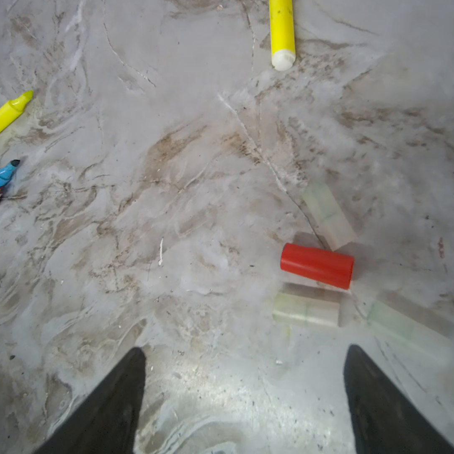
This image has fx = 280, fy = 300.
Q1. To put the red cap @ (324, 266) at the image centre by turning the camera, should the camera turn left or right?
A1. right

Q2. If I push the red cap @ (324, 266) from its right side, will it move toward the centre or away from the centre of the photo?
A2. toward the centre

